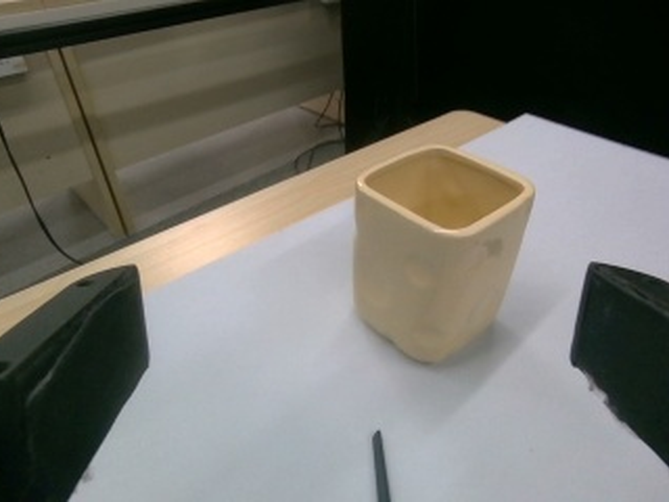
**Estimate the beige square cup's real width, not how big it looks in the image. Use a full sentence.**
The true width of the beige square cup is 9.9 cm.

